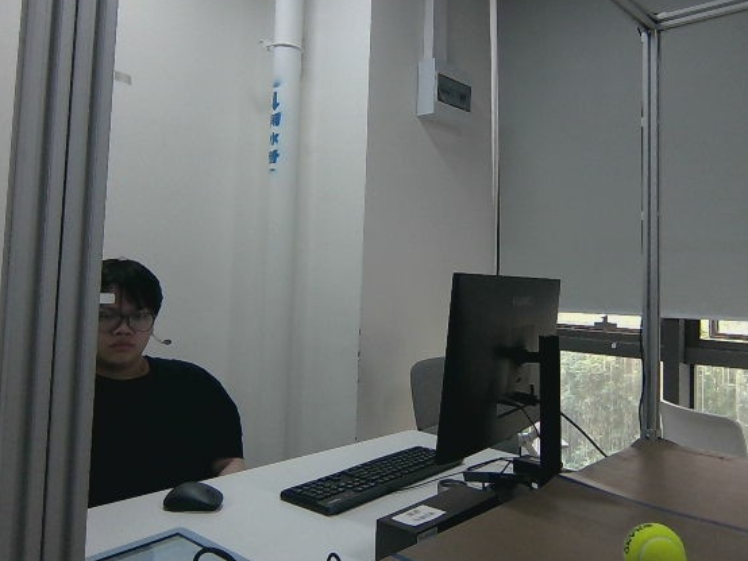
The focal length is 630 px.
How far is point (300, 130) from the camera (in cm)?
276.2
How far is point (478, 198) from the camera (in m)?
3.197
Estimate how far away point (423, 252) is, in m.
2.825
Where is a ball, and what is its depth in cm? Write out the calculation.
Location: (652, 544)
Edges: (624, 544), (682, 544)
Span in the image = 682 - 624 = 58 px
Real span ≈ 6.2 cm
Depth = focal length · real span / span in the image = 630 · 6.2 / 58 = 67.3 cm
